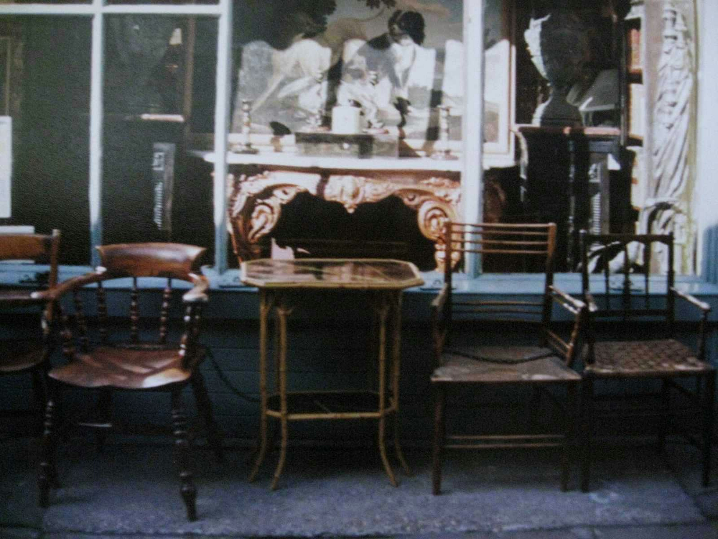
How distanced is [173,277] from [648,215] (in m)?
2.44

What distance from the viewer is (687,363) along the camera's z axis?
3678 mm

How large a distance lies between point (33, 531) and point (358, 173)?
232 cm

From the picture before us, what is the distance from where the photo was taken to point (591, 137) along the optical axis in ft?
14.4

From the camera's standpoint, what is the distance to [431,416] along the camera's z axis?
4250 mm

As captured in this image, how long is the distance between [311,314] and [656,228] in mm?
1850

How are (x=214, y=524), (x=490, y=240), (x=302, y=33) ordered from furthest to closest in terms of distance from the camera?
1. (x=302, y=33)
2. (x=490, y=240)
3. (x=214, y=524)

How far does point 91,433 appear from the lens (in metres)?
4.25

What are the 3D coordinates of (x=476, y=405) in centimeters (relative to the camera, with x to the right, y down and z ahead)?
(57, 66, 407)

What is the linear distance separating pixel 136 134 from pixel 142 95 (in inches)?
7.9

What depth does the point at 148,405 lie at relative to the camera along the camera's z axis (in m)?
4.23

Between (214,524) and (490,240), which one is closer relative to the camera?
(214,524)

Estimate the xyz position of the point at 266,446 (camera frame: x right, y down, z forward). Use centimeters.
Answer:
(-41, 79, 372)

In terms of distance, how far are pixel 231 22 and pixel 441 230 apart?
150 centimetres

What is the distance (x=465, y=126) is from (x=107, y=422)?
7.50 feet

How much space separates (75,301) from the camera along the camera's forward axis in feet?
12.3

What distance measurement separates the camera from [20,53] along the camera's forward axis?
4207 mm

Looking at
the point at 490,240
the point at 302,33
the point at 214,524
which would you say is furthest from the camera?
the point at 302,33

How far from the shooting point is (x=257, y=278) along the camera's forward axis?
11.5 feet

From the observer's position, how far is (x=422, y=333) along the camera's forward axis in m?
4.18

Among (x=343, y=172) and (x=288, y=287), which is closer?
(x=288, y=287)

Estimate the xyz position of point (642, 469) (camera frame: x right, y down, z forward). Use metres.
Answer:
(1.36, 0.95, 3.99)
